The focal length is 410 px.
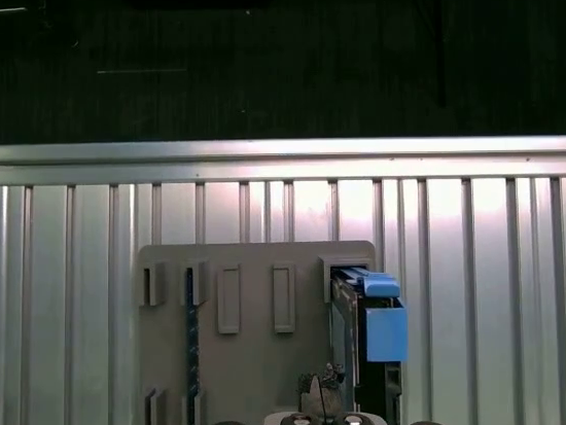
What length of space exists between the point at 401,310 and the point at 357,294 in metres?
0.02

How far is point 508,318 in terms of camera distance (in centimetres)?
35.1

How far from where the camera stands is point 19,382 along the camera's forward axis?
36.1 centimetres

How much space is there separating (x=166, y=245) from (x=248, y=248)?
0.07 meters

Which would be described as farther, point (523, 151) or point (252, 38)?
point (252, 38)

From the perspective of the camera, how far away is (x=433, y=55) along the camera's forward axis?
1.15 metres

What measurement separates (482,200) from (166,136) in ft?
3.17

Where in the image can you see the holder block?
[243,328]

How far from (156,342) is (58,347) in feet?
0.30

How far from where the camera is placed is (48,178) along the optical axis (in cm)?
37.3

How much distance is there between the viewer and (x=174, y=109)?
3.823 ft

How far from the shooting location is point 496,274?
35.4 cm

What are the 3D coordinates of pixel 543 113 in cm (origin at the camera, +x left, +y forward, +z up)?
(-73.7, 113.0, 27.9)

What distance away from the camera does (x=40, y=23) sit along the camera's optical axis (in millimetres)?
1206

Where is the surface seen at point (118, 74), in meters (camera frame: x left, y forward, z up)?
(0.471, 1.182, 0.396)

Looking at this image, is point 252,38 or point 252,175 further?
point 252,38

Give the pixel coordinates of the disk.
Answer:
(370, 328)

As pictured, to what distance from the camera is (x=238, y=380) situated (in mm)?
350
